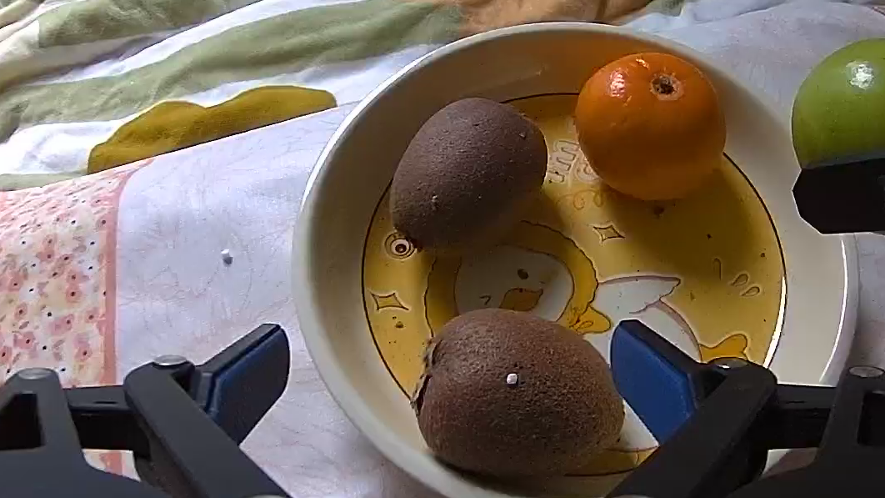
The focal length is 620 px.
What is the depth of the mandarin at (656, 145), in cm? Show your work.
Real size: about 5.5 cm
Edges: (631, 54), (671, 200)
Size in the image = sqrt((671 - 631)^2 + (200 - 54)^2) = 151 px
Depth = focal length * real size / size in the image = 620 * 5.5 / 151 = 22.6 cm
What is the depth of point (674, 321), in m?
0.206
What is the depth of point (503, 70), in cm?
26.0
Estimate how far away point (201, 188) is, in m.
0.266
